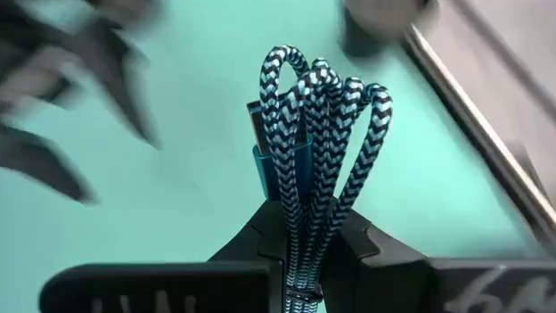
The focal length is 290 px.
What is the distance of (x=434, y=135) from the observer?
0.405m

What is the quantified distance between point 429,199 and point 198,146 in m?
0.314

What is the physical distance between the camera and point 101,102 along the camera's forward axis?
16.15 inches

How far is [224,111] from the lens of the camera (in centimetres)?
41.0

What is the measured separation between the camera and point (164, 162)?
0.387 m

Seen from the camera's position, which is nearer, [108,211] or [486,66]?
[108,211]

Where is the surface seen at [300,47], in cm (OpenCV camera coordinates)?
(3.5, -16.6, 44.3)

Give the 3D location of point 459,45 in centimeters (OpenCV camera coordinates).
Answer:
(28.7, -17.6, 45.5)

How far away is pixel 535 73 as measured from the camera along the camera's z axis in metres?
0.446

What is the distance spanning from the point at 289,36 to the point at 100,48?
0.325 metres

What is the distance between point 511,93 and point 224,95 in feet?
1.408

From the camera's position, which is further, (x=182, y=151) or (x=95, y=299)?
(x=182, y=151)

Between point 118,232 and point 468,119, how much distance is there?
1.604ft

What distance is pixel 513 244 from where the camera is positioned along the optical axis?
1.192 ft

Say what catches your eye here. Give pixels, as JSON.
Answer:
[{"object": "teal cable", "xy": [315, 129]}]

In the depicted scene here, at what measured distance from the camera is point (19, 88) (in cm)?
15.8

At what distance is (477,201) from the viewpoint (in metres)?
0.379

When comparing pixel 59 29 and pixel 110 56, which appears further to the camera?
pixel 110 56
